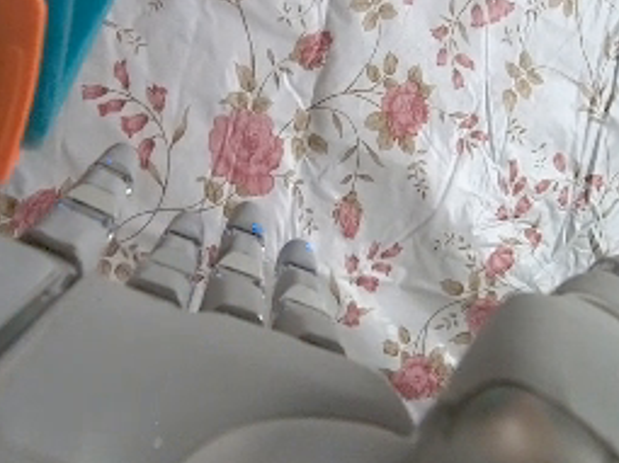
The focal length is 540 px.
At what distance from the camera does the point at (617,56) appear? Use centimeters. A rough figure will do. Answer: 66
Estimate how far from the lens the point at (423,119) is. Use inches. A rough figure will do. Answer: 23
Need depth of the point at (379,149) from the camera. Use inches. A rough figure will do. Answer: 23
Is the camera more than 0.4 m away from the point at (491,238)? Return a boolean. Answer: true
